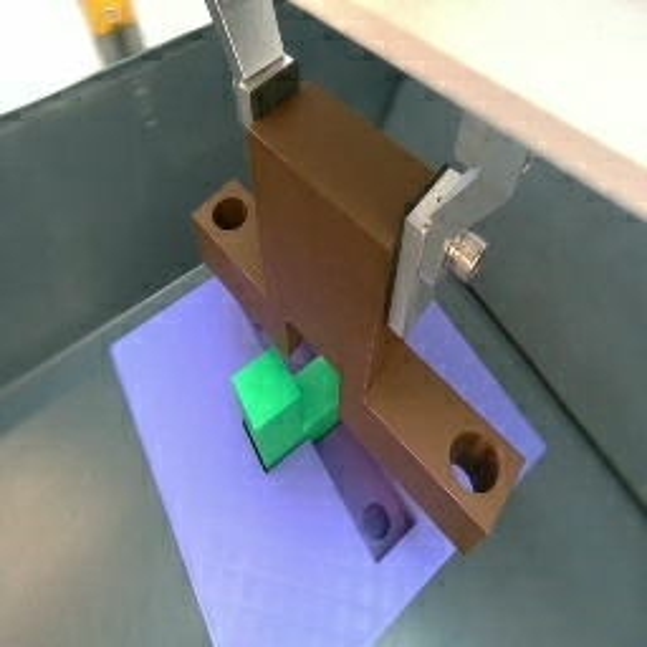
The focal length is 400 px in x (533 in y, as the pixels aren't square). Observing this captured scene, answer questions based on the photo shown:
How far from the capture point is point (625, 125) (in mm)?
57

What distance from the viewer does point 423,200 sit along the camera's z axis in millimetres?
108

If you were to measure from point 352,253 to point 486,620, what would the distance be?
0.838ft

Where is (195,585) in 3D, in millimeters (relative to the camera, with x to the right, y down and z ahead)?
(-73, 118, 236)

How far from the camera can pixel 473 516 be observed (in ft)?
0.49

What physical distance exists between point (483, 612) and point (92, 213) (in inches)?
14.98

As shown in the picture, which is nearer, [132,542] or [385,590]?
[385,590]

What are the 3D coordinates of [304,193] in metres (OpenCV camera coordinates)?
(-0.004, -0.031, 0.126)

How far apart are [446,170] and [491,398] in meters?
0.21

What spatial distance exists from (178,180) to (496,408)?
0.30m

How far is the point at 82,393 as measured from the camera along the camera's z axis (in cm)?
34.3

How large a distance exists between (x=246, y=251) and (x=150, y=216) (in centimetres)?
19.2

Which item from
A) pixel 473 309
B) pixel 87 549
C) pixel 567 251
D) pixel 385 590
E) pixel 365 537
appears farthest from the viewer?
pixel 473 309

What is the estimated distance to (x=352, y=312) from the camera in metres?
0.14

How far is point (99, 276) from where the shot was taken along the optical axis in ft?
1.15

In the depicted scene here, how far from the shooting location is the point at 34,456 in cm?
32.0

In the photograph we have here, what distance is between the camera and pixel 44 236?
0.31 meters

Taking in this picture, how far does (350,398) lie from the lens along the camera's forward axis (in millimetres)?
177

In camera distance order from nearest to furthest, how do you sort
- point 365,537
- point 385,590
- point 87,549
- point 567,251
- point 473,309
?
point 385,590, point 365,537, point 87,549, point 567,251, point 473,309

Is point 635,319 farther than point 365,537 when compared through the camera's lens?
Yes

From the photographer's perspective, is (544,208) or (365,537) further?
(544,208)

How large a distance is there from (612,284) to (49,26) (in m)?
0.49

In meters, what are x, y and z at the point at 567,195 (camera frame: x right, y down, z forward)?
(0.209, -0.080, 0.326)
